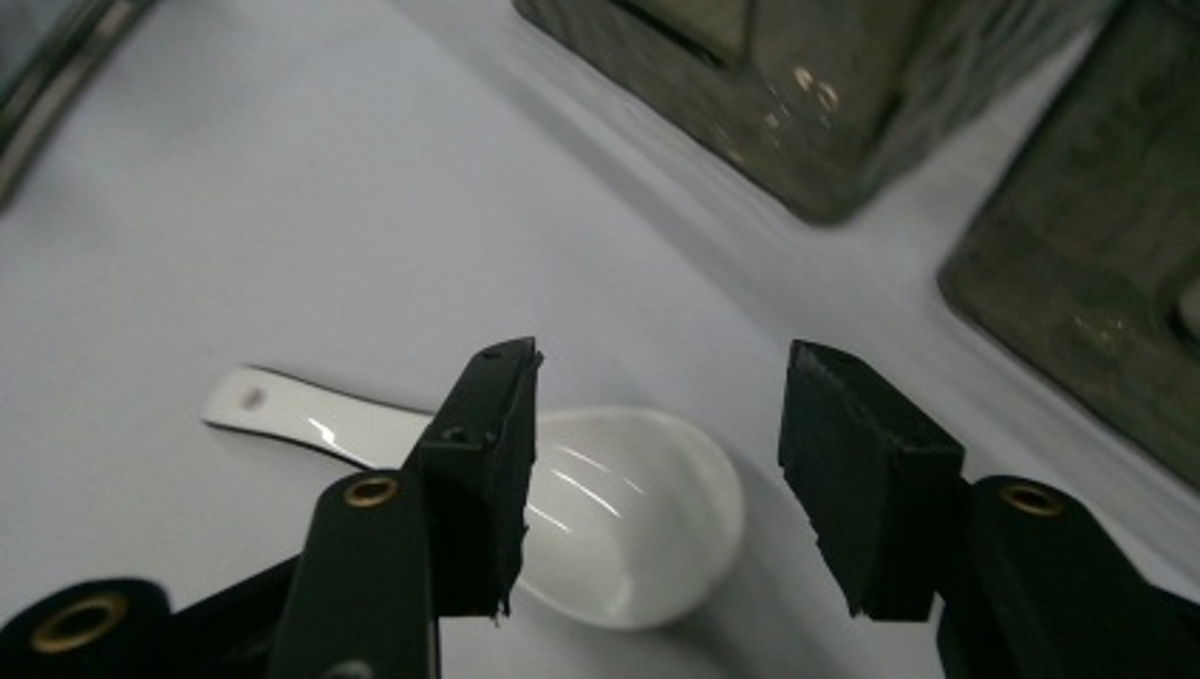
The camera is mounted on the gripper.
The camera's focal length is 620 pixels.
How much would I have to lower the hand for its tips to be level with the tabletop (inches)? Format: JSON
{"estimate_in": 1.2}
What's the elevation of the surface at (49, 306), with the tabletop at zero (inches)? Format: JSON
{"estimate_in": 0.0}
